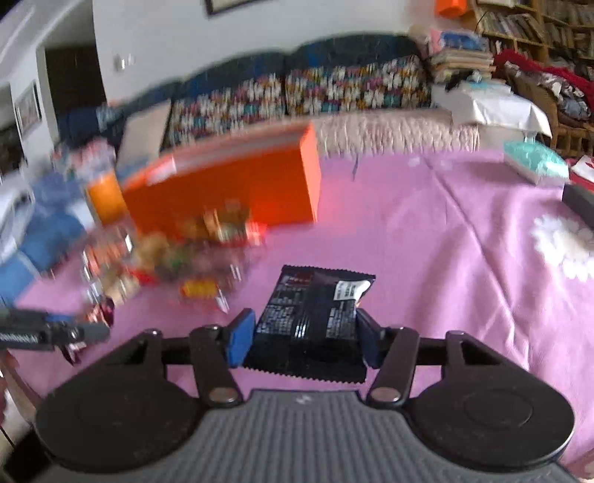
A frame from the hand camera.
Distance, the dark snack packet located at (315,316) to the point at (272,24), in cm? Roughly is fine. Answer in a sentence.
The distance of the dark snack packet located at (315,316) from the point at (272,24) is about 200 centimeters.
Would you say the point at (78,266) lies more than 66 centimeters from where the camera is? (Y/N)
N
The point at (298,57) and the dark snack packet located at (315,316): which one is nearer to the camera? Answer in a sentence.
Of the point at (298,57) and the dark snack packet located at (315,316), the shallower in depth is the dark snack packet located at (315,316).
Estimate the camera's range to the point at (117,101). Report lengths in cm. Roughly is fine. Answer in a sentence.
Along the camera's viewing axis, the point at (117,101) is 173 centimeters out.
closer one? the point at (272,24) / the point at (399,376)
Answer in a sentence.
Between the point at (272,24) and the point at (399,376), the one that comes first in depth is the point at (399,376).
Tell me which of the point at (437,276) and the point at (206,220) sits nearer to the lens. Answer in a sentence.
In the comparison between the point at (437,276) and the point at (206,220), the closer to the camera is the point at (437,276).
